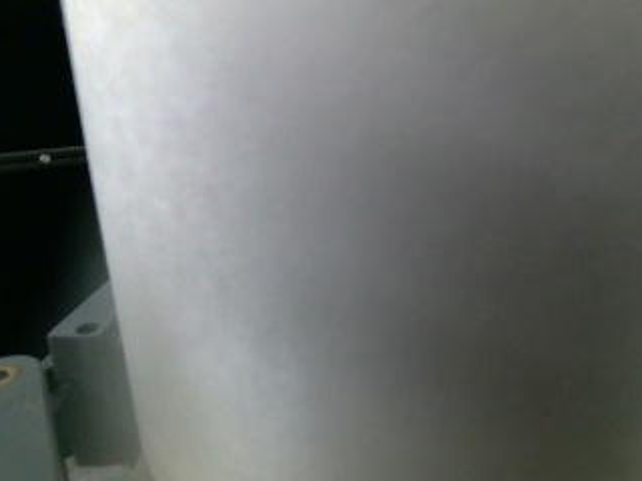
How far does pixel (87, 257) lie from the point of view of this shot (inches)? Close to 45.0 inches.
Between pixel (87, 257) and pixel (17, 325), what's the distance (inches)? That's roughly 9.1 inches.
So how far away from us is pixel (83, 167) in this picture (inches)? Roughly 42.5 inches from the viewpoint.
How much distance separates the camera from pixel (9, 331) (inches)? Close to 42.4 inches.
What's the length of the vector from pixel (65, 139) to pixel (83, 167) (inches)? roughly 3.0 inches
